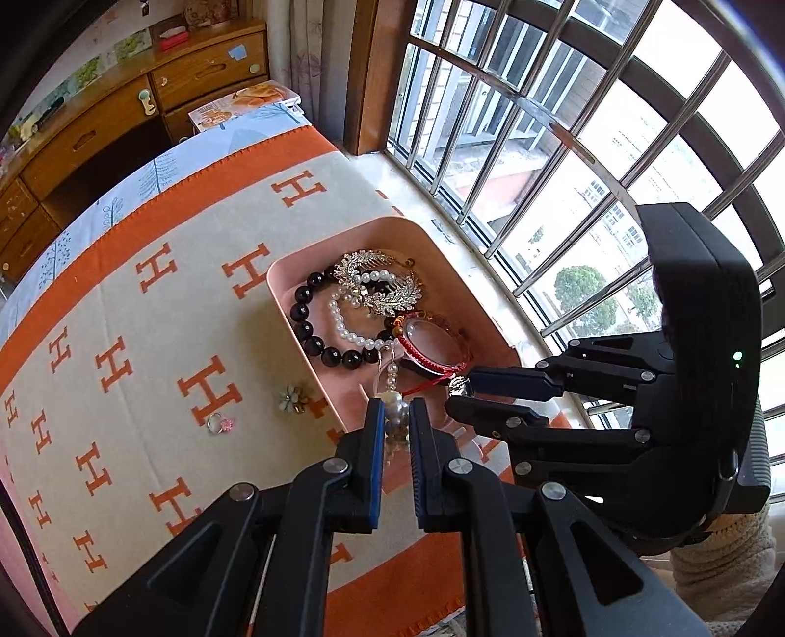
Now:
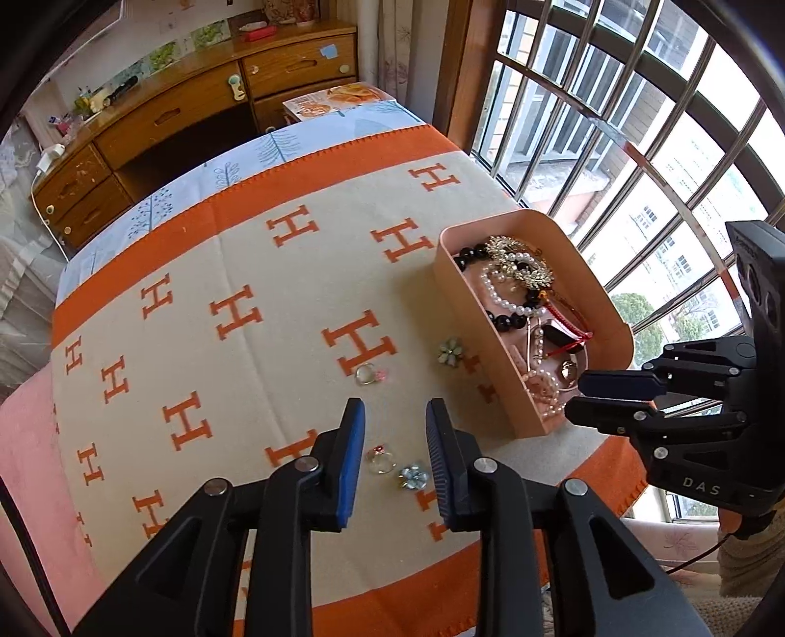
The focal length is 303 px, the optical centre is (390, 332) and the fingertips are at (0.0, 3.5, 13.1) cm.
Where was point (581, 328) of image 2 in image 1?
[454, 355]
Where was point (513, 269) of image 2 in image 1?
[363, 294]
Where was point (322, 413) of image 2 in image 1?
[185, 462]
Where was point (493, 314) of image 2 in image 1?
[338, 350]
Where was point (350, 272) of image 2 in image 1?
[200, 315]
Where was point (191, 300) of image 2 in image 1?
[82, 353]
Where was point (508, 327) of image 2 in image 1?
[357, 363]
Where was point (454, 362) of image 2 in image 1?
[295, 408]
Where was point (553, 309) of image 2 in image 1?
[407, 341]
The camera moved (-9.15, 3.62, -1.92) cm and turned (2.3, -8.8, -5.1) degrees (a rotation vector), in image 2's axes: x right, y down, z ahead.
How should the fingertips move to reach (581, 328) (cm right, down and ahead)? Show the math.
In image 1: (454, 355)
Lens distortion: too large to triangulate
Depth ≈ 24.6 cm
Right of the camera ≈ 18.1 cm
Down from the camera ≈ -0.4 cm
Offset = (right, down, depth) - fingertips = (18.1, -0.4, 24.6) - (0.0, 3.5, 13.1) = (18.1, -3.9, 11.5) cm
Would the fingertips close on that exact spot? no
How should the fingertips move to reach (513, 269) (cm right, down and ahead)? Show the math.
In image 1: (363, 294)
Lens distortion: too large to triangulate
Depth ≈ 24.7 cm
Right of the camera ≈ 10.9 cm
Down from the camera ≈ -5.6 cm
Offset = (right, down, depth) - fingertips = (10.9, -5.6, 24.7) - (0.0, 3.5, 13.1) = (10.9, -9.1, 11.6) cm
Would the fingertips close on that exact spot? no
